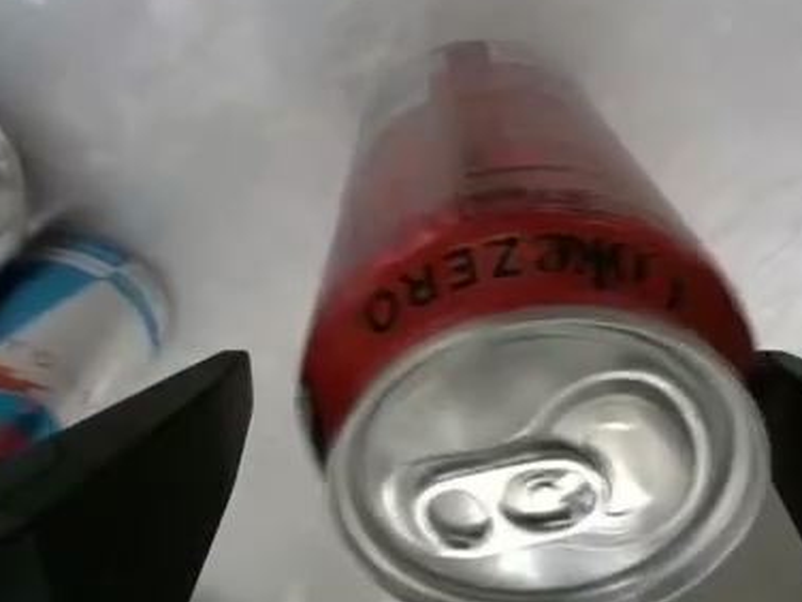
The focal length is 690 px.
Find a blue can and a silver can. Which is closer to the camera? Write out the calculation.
Blue can: at (52, 334), depth ≈ 16.3 cm
Silver can: at (549, 464), depth ≈ 8.3 cm
Compare the depths: 8.3 < 16.3
Closer to the camera: silver can
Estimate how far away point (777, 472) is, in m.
0.10
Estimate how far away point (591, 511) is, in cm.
8.7
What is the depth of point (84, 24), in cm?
17.4
